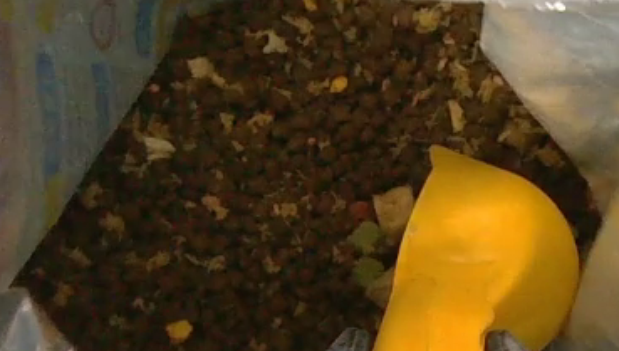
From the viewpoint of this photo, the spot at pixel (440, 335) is 12.3 centimetres away.
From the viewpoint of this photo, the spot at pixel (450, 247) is 16.4 centimetres away.
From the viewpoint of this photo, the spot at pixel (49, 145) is 21.0 centimetres away.
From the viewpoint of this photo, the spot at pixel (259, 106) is 29.9 centimetres away.
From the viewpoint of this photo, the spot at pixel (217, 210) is 28.7 centimetres away.
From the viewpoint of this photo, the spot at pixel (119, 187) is 28.3 centimetres away.
